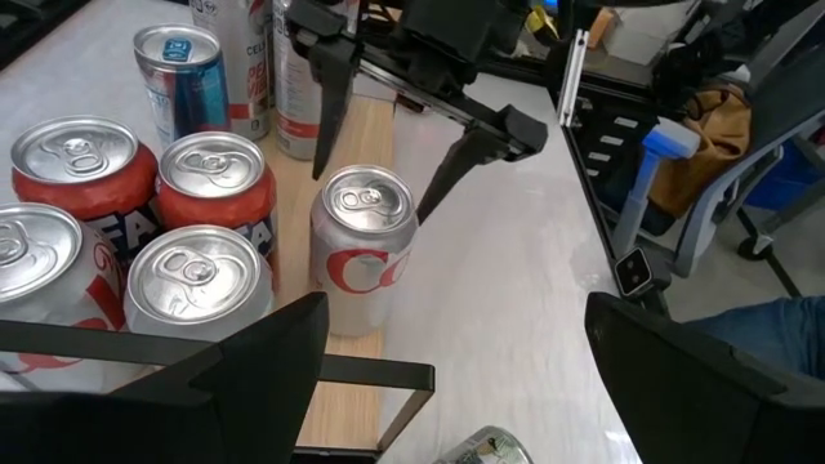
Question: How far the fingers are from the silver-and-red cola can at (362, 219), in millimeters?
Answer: 130

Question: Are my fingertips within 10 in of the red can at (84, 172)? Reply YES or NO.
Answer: YES

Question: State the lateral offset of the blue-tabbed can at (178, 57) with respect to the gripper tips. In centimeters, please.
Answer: 16.4 left

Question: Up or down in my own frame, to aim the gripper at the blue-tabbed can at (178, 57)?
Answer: up

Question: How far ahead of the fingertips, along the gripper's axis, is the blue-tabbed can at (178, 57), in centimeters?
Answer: 19.2

